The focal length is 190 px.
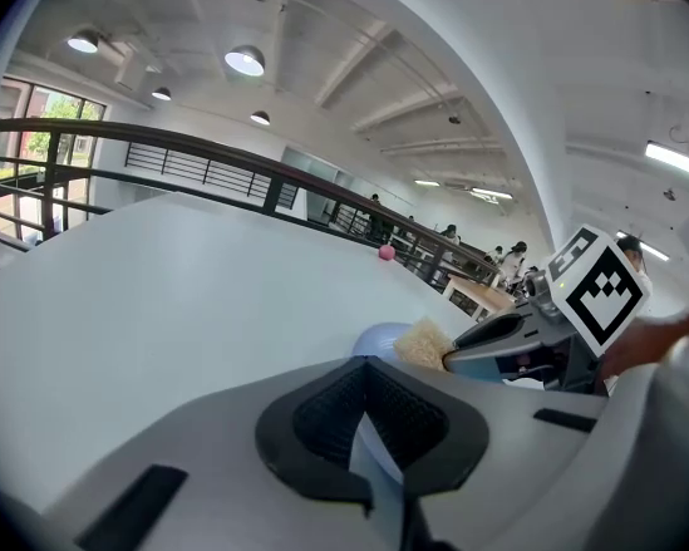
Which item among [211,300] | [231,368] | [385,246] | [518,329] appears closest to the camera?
[518,329]

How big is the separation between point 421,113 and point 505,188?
9.841ft

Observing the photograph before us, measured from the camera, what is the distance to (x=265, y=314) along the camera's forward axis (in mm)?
259

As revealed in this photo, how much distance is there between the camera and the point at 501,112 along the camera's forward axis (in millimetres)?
915

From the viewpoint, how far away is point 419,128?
3766 millimetres

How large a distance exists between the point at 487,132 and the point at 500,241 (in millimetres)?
3102

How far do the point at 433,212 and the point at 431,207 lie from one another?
9.04 inches

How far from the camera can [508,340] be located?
129mm

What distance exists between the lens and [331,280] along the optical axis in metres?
0.446

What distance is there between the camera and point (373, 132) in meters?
5.010

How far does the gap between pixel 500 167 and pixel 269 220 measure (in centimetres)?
515.5

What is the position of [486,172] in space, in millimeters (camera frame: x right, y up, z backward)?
(3674, 2683, -3749)

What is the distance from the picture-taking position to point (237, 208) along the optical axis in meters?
0.696

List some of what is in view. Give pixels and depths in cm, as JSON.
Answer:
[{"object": "sponge", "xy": [422, 345], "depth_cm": 18.4}, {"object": "plate", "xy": [382, 339], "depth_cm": 24.8}]

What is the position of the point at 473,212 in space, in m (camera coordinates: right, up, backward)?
(3.988, 1.929, -4.899)

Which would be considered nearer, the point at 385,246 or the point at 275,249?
the point at 275,249

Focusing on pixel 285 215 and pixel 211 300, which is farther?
pixel 285 215

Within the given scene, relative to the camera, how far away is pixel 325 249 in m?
0.663
